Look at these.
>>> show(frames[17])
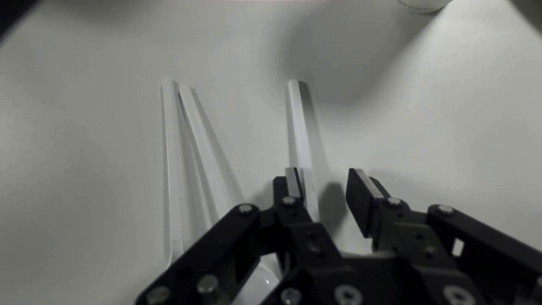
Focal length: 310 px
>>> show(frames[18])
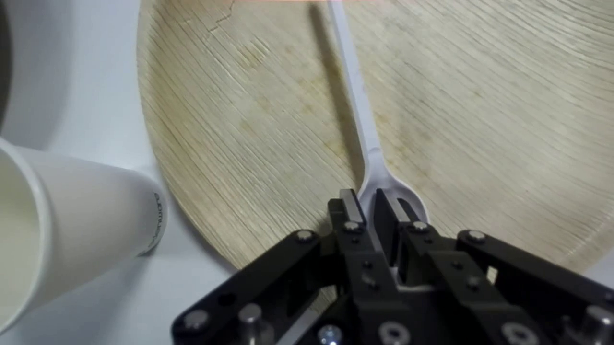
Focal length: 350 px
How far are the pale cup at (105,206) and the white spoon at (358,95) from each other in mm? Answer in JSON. {"result_mm": 130}
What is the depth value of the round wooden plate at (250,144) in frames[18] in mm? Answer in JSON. {"result_mm": 195}
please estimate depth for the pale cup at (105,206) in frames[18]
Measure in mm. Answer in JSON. {"result_mm": 155}
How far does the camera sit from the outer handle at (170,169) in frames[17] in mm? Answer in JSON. {"result_mm": 191}
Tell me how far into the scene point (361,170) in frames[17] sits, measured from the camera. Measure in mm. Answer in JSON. {"result_mm": 165}
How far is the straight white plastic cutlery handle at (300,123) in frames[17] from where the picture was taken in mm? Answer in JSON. {"result_mm": 191}
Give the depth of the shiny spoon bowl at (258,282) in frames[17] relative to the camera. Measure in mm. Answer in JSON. {"result_mm": 183}
